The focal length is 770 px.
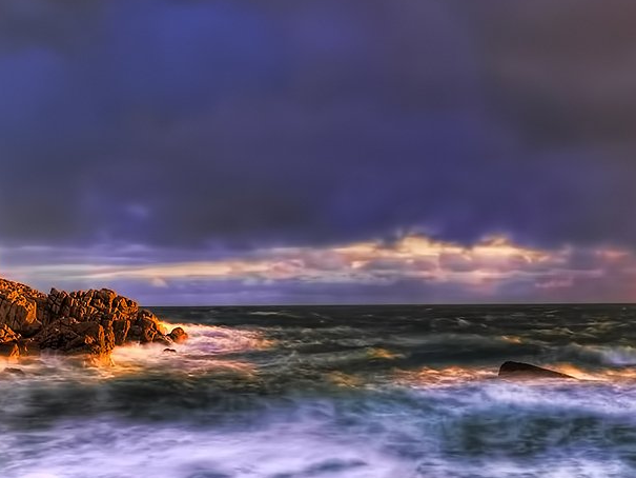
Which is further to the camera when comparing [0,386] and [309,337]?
[309,337]

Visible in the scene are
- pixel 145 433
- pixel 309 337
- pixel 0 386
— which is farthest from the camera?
pixel 309 337

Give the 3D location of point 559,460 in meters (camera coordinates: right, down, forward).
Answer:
(4.10, 3.90, 14.05)

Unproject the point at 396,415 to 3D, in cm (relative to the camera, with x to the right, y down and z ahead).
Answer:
(180, 442, 1945)

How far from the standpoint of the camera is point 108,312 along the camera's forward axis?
34.6 metres

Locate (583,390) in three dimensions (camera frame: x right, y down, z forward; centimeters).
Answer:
(760, 449, 2368)

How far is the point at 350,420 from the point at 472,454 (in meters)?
4.41

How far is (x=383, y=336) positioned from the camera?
5260 cm

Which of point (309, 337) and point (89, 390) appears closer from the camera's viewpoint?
point (89, 390)

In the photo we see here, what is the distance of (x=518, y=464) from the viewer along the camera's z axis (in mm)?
13726

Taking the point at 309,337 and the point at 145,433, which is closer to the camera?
the point at 145,433

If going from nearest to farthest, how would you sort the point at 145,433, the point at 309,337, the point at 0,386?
the point at 145,433 < the point at 0,386 < the point at 309,337

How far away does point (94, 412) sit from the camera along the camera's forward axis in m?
18.6

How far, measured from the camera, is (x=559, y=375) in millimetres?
27576

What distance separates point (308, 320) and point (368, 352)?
39.6 metres

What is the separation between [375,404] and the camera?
21169mm

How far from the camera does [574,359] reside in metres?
33.9

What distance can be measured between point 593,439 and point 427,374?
13.6 meters

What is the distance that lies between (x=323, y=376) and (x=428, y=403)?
7.61m

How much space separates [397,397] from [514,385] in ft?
14.8

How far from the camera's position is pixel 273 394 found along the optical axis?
75.1 feet

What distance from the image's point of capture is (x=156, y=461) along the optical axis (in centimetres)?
1324

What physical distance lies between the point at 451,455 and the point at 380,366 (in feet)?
59.3
